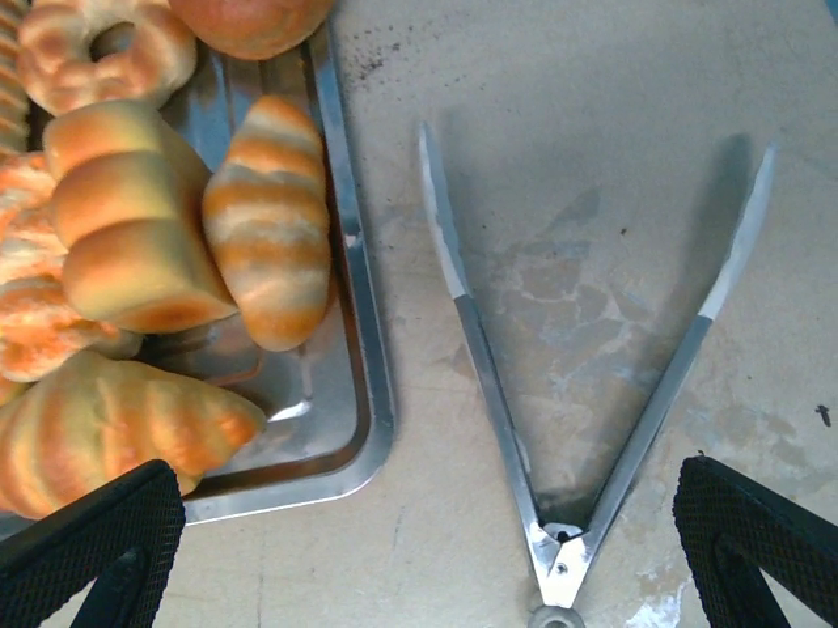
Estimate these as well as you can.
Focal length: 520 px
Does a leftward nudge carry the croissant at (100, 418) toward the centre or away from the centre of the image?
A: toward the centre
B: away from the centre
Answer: B: away from the centre
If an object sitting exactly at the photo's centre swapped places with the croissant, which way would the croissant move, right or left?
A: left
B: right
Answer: B: right
